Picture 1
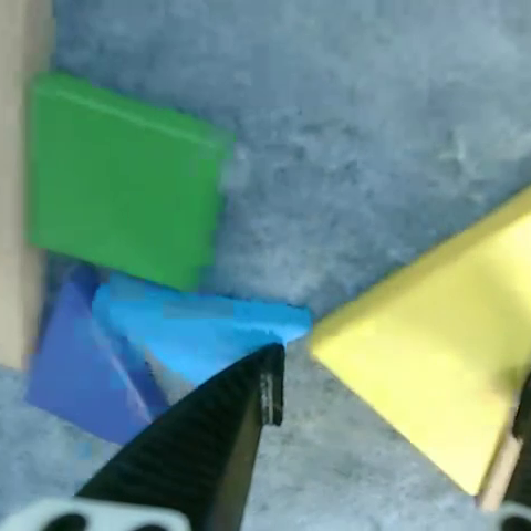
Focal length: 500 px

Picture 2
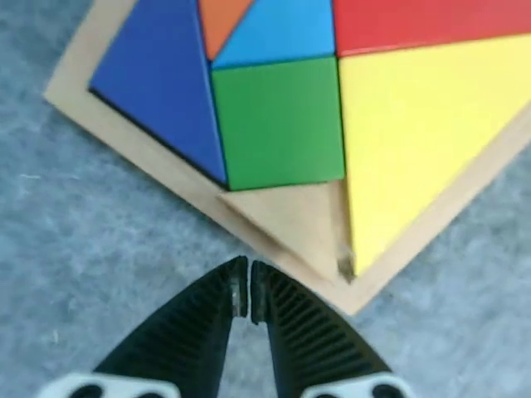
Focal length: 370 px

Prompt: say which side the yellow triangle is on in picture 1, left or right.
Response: right

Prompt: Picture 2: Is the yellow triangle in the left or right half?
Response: right

